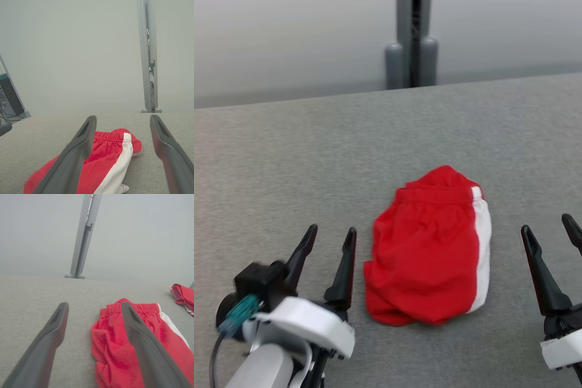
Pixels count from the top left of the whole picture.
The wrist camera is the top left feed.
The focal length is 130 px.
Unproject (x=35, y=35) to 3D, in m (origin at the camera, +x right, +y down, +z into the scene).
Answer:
(-0.358, -0.363, 0.868)

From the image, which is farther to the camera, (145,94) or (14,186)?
(145,94)

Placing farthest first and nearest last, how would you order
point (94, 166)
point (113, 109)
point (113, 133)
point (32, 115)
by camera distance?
point (32, 115), point (113, 109), point (113, 133), point (94, 166)

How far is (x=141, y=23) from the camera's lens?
59.5cm

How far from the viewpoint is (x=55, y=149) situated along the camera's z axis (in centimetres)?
35.1

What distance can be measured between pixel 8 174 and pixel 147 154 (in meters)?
0.297

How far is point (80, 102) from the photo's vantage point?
926 millimetres

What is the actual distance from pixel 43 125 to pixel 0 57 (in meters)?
0.825

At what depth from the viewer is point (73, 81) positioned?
882mm

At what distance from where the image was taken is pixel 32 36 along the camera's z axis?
2.894 ft

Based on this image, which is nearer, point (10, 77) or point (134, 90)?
point (134, 90)

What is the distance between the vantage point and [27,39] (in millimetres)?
905

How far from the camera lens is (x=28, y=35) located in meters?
0.891

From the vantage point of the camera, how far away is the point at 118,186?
0.591 ft

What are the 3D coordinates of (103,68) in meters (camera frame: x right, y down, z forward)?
(0.041, -0.158, 0.758)

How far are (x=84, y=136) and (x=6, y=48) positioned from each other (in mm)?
1161

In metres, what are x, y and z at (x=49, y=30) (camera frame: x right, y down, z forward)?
(-0.261, -0.377, 0.814)

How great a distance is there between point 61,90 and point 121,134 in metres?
0.777

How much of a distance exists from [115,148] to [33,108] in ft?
3.508

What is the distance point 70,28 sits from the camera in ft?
2.474

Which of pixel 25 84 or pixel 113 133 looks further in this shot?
pixel 25 84

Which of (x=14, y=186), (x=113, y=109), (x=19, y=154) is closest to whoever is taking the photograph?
(x=14, y=186)

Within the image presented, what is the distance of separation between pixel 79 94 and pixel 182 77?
61.0 cm
